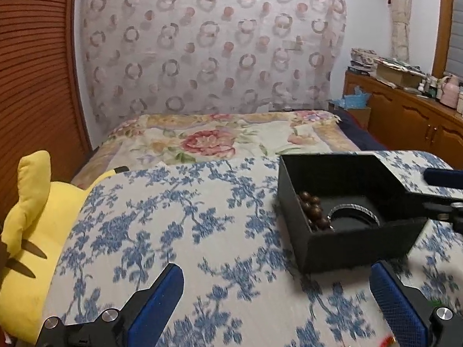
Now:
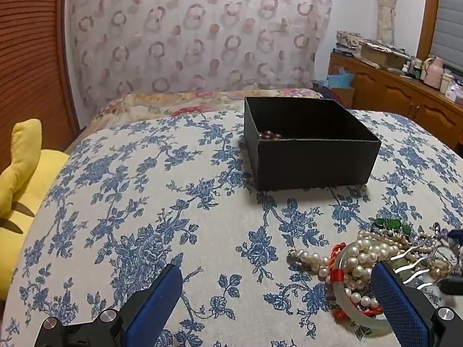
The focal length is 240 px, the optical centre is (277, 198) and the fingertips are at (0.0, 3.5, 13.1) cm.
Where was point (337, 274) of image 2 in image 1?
out of view
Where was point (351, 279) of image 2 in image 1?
out of view
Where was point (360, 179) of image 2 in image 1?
[402, 251]
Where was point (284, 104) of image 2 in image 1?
[323, 162]
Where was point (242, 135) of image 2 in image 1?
[275, 194]
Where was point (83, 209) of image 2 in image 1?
[105, 286]
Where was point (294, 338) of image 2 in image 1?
out of view
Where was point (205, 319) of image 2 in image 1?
out of view
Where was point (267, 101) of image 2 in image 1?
[305, 160]
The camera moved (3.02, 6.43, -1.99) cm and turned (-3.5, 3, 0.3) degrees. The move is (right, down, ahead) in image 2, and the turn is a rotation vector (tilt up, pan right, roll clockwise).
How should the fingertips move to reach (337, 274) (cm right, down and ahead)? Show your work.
Match in image 1: out of view, so can't triangulate
Depth by eye: about 15.0 cm
Right of the camera: about 4.0 cm
Down from the camera: about 5.1 cm
Offset = (right, down, depth) - fingertips = (4.0, 5.1, 15.0) - (0.0, 3.5, 13.1) = (4.0, 1.6, 1.9) cm
Would the fingertips close on that exact spot? no
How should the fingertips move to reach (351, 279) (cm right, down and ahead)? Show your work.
Match in image 1: out of view, so can't triangulate
Depth by eye: about 15.2 cm
Right of the camera: about 5.1 cm
Down from the camera: about 5.6 cm
Offset = (right, down, depth) - fingertips = (5.1, 5.6, 15.2) - (0.0, 3.5, 13.1) = (5.1, 2.1, 2.1) cm
Would the fingertips close on that exact spot? no
